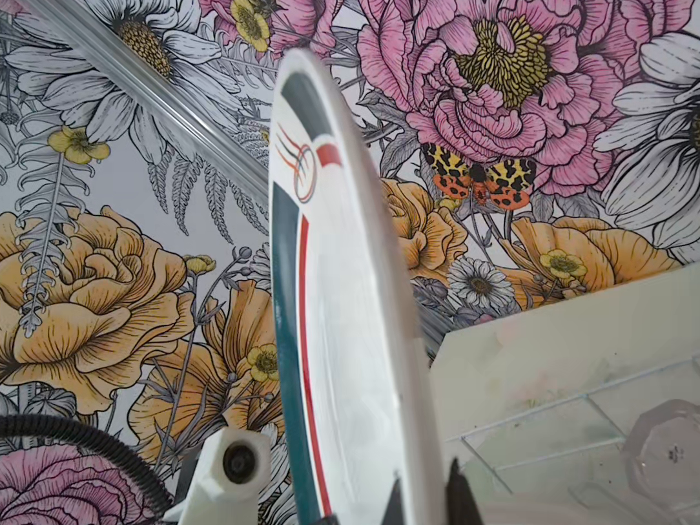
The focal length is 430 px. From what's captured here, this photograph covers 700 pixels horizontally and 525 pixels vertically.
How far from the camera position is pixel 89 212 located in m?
0.721

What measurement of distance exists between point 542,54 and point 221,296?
58.6cm

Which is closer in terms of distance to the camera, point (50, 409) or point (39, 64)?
point (50, 409)

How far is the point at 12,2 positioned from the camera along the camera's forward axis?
29.64 inches

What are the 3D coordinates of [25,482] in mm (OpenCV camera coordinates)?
(-384, 249, 619)

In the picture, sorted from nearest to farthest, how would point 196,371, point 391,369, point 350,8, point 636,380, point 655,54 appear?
point 391,369 → point 655,54 → point 636,380 → point 350,8 → point 196,371

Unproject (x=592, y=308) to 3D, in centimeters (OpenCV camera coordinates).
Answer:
(31.8, 5.9, 52.2)

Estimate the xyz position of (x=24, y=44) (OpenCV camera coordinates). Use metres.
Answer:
(-0.472, -0.306, 0.746)

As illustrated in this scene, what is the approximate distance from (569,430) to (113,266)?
65.7 cm

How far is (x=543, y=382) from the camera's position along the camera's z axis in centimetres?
52.3

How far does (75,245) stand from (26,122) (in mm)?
183

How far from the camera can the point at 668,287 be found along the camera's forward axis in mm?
436

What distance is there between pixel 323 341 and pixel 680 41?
37.3 centimetres

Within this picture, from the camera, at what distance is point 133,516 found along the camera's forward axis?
0.647 metres

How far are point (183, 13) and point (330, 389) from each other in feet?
2.063

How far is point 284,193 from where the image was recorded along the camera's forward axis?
0.616 ft

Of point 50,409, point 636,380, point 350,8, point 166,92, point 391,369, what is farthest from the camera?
point 166,92

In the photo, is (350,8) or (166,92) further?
(166,92)

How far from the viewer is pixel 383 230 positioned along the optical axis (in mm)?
85

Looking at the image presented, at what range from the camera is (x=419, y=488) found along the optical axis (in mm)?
72

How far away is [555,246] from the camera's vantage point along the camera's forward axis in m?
0.555

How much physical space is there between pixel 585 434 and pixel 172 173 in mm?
709

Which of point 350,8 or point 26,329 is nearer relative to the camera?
point 350,8
